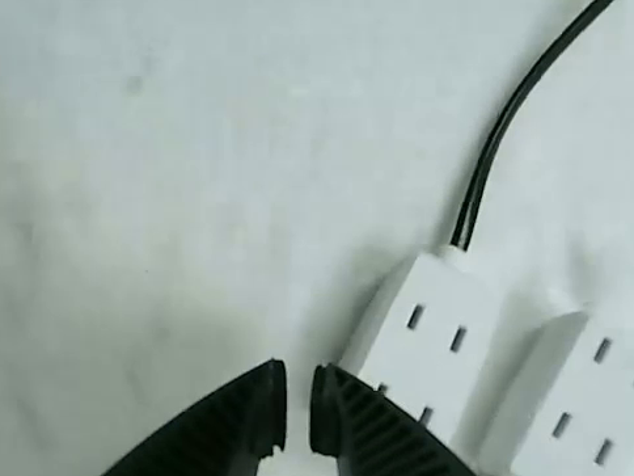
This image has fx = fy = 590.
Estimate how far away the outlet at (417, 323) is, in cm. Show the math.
True size ≈ 3.3 cm
Edge pixels: (373, 296), (483, 365)
Size in the image = sqrt((483 - 373)^2 + (365 - 296)^2) = 130 px
Distance = focal length * true size / size in the image = 590 * 3.3 / 130 = 15.0 cm
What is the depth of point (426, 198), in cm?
17.0
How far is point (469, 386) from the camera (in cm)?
14.5
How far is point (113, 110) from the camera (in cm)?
16.9
